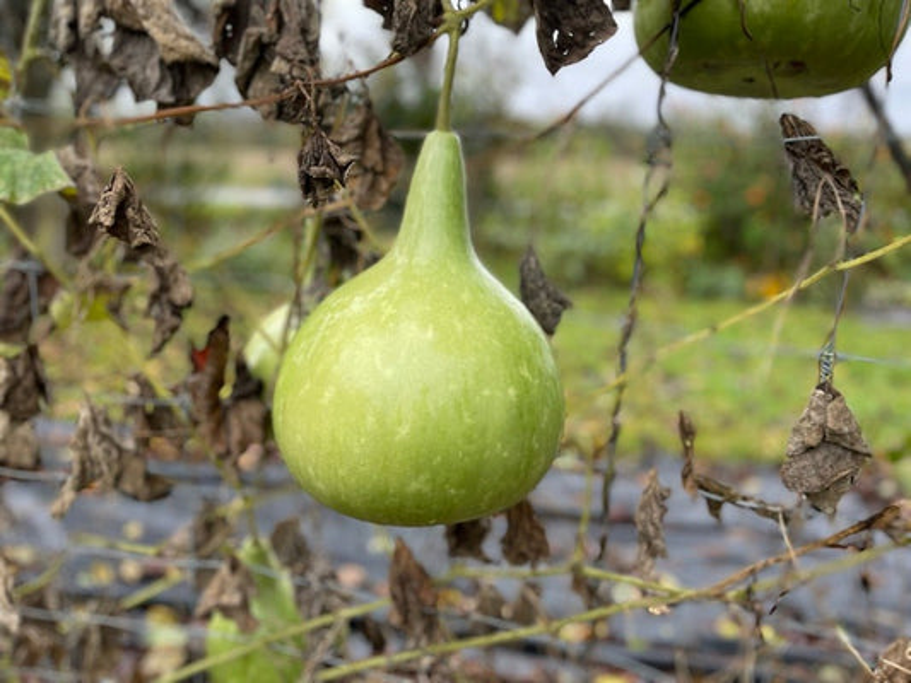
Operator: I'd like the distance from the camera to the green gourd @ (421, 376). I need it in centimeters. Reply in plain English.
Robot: The green gourd @ (421, 376) is at a depth of 82.4 centimeters.
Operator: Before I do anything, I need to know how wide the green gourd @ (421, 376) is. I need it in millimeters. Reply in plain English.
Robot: For the green gourd @ (421, 376), the width is 159 millimeters.
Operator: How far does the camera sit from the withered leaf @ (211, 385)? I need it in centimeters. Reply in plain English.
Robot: The withered leaf @ (211, 385) has a depth from the camera of 110.3 centimeters.
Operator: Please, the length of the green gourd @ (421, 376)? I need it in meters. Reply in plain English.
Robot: The longest measurement of the green gourd @ (421, 376) is around 0.224 meters.
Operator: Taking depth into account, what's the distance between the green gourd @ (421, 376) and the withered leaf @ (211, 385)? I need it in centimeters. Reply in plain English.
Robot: The actual distance between the green gourd @ (421, 376) and the withered leaf @ (211, 385) is close to 32.4 centimeters.
